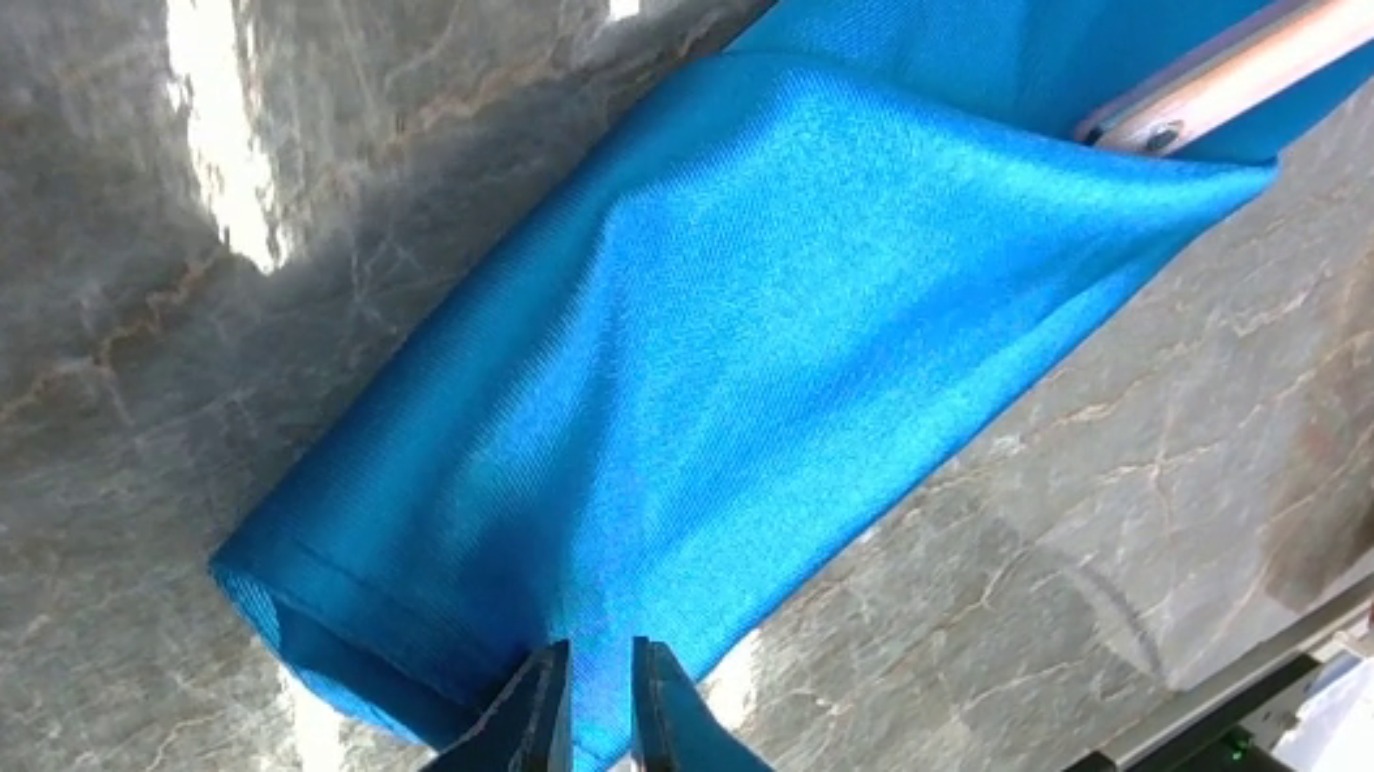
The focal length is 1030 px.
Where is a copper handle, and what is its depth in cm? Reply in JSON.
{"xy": [1273, 53], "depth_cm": 15.0}
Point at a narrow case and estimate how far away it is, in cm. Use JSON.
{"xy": [804, 306], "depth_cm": 15.0}
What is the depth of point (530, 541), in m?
0.144
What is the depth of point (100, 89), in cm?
9.8
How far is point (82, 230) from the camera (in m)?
0.103
